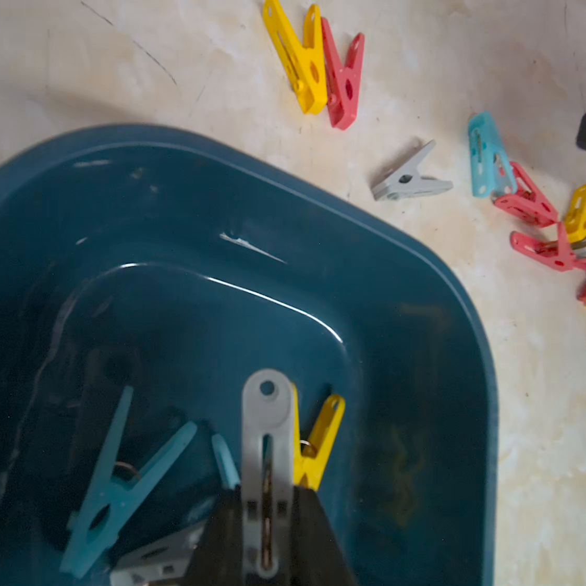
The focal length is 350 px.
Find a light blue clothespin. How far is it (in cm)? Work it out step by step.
Position in the image: (493, 181)
Opposite edges: (475, 115), (496, 196)
Size in the image = √((496 - 475)² + (196 - 115)²) = 84 px
Physical size ≈ 5.4 cm
Depth = focal length × physical size / size in the image = 350 × 5.4 / 84 = 22.5 cm
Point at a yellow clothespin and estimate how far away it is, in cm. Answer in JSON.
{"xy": [302, 59], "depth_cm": 17.8}
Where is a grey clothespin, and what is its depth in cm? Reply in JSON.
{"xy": [406, 183], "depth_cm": 19.8}
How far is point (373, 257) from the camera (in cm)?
12.3
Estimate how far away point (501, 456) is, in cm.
21.6
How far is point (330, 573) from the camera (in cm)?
6.4
